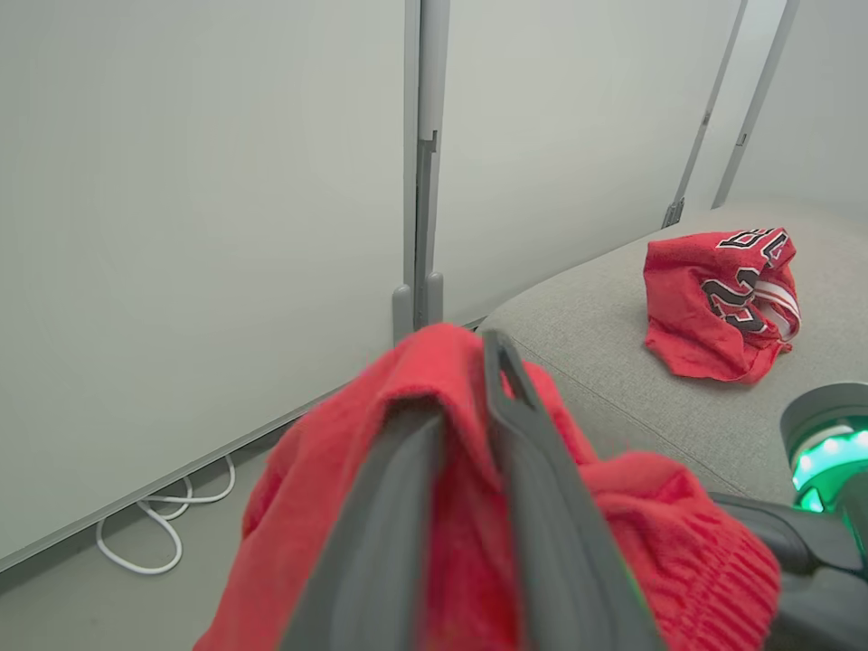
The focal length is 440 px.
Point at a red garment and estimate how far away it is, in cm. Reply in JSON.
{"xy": [717, 274], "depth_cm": 46.2}
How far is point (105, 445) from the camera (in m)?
0.54
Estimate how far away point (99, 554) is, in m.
0.58
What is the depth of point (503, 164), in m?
0.84
